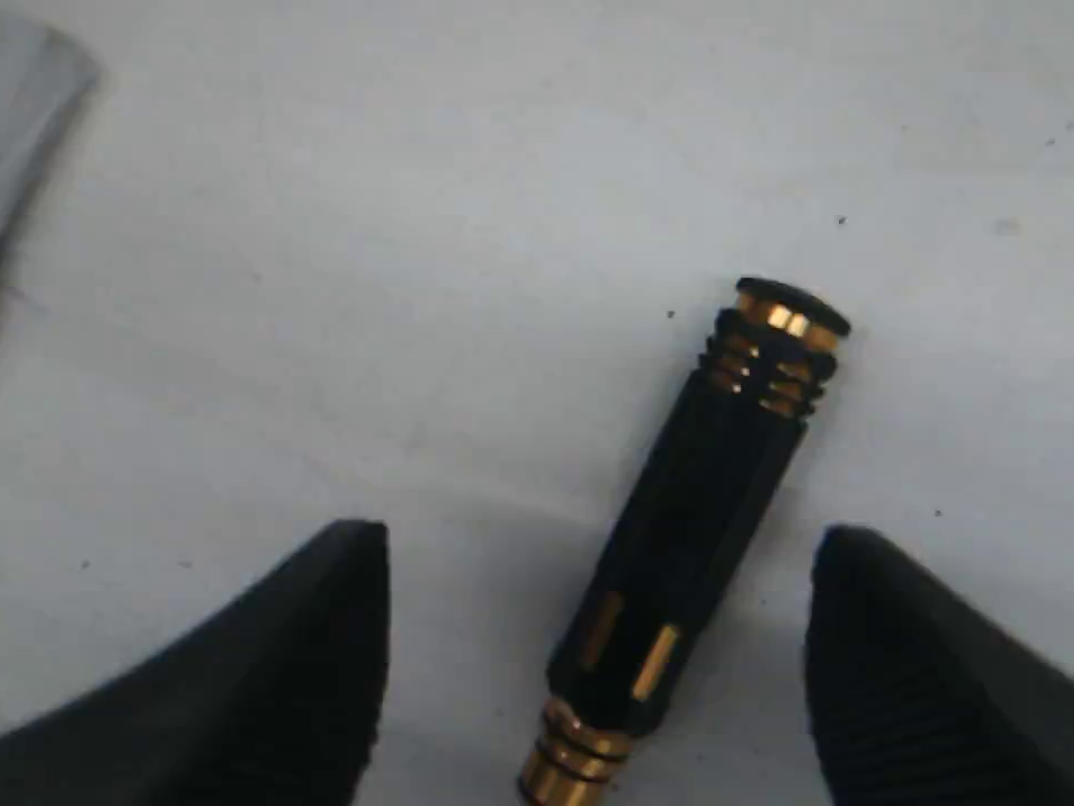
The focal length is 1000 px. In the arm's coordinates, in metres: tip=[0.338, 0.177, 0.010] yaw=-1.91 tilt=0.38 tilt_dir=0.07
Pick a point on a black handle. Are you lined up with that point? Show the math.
Black handle: pixel (698, 504)
Spot straight below the gripper: (619, 563)
Offset right in the picture ≈ 0.012 m
Offset up in the picture ≈ 0.009 m
Picture right, in the arm's axes = (cos(yaw), sin(yaw)) = (cos(-1.91), sin(-1.91)) = (-0.333, -0.943)
Picture up, in the arm's axes = (-sin(yaw), cos(yaw)) = (0.943, -0.333)
Move = offset right × picture right + offset up × picture up = 0.012 × (-0.333, -0.943) + 0.009 × (0.943, -0.333) = (0.004, -0.014) m
New position = tip + move = (0.338, 0.177) + (0.004, -0.014) = (0.342, 0.163) m
Distance to move = √(0.004² + (-0.014)²) = 0.015 m
Lined up (within 0.02 m)? 0.015 < 0.02, so yes
